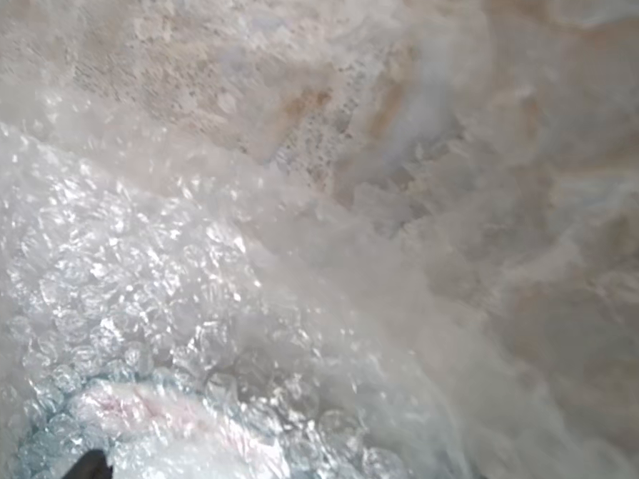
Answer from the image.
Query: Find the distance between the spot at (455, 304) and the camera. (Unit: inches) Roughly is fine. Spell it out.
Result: four inches
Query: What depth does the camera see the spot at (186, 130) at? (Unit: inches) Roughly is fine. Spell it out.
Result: five inches
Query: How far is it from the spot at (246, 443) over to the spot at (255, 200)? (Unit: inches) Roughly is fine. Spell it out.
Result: three inches
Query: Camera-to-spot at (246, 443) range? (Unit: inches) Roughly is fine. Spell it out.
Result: six inches
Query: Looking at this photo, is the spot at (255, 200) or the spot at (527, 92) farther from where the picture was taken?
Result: the spot at (255, 200)
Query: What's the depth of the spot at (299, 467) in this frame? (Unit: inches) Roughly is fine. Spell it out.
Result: six inches
